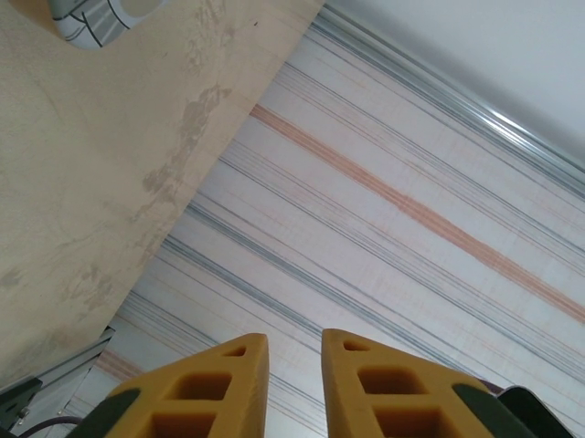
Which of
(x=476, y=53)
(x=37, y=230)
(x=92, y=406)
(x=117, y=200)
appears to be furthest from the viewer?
(x=476, y=53)

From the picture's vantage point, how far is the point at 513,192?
28.95 inches

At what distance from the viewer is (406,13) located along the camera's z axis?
0.698 m

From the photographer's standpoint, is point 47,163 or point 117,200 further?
point 117,200

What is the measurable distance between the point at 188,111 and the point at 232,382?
350 millimetres

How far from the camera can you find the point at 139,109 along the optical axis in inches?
11.02

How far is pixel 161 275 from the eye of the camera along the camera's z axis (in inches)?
24.94

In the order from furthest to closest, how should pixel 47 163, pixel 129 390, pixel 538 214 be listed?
pixel 538 214 > pixel 47 163 > pixel 129 390

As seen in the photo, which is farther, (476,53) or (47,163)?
(476,53)

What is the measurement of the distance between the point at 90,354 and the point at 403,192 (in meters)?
0.618

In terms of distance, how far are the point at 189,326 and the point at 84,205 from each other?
400 mm

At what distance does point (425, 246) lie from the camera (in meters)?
0.701

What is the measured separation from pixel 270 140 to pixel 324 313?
1.131 feet

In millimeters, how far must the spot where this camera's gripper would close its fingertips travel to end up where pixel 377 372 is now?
28

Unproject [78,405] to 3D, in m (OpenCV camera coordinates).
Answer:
(-0.354, 0.318, 0.593)

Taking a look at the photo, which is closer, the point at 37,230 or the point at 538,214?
the point at 37,230

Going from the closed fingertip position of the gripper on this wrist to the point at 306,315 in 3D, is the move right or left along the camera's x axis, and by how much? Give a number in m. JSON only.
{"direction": "right", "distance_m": 0.032}

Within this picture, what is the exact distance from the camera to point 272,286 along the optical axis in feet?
2.151

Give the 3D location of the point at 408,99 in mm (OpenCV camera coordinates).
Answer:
(246, -241, 731)

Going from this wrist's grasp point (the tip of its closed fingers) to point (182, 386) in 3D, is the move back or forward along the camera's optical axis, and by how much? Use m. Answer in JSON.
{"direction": "back", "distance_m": 0.024}

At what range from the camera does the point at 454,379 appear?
2.57 inches

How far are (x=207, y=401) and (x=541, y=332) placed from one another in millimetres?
858

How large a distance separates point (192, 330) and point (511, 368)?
621 millimetres

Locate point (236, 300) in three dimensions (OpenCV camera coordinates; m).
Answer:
(-0.095, 0.152, 0.645)

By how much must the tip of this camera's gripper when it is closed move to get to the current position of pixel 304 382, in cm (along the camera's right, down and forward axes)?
(2.8, 26.8, 55.1)

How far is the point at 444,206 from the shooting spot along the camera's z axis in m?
0.715

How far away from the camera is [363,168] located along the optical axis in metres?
0.704
